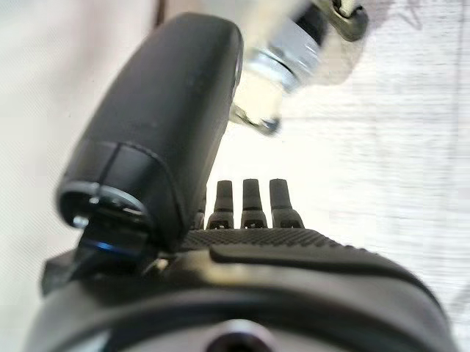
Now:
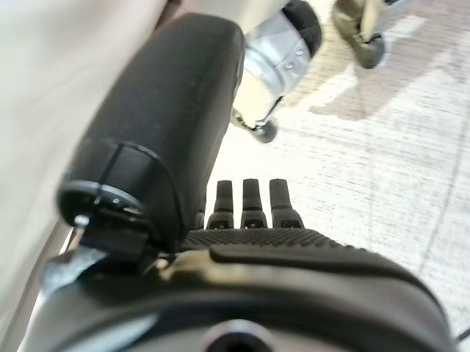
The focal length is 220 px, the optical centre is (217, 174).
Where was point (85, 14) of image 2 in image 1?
[77, 60]
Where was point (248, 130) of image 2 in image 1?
[251, 127]
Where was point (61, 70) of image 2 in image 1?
[69, 121]
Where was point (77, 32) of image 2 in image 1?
[74, 80]
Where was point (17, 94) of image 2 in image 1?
[35, 155]
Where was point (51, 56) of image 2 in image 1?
[57, 109]
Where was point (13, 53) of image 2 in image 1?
[21, 117]
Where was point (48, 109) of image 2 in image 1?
[67, 161]
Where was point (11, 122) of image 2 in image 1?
[36, 183]
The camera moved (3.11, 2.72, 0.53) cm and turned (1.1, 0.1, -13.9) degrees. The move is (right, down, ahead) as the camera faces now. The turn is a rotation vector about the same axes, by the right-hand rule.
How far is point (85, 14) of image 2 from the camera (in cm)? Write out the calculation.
Match in image 1: (77, 60)
Lens distortion: small
Without the rotation = (77, 60) rotated by (-1.1, -0.1, 13.9) degrees = (109, 35)
Disparity in x = 109 - 85 = 24 px
Pixels from centre = 109 - 217 = -108 px
Depth = (focal length * move right - pixels from centre * move ahead) / disparity = (220 * 3.11 - (-108) * 0.53) / 24 = (684.2 - (-57.24)) / 24 = 741.44 / 24 = 30.9 cm
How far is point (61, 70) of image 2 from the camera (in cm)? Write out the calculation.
Match in image 1: (69, 121)
Lens distortion: small
Without the rotation = (69, 121) rotated by (-1.1, -0.1, 13.9) degrees = (86, 92)
Disparity in x = 86 - 61 = 25 px
Pixels from centre = 86 - 217 = -131 px
Depth = (focal length * move right - pixels from centre * move ahead) / disparity = (220 * 3.11 - (-131) * 0.53) / 25 = (684.2 - (-69.43)) / 25 = 753.63 / 25 = 30.1 cm
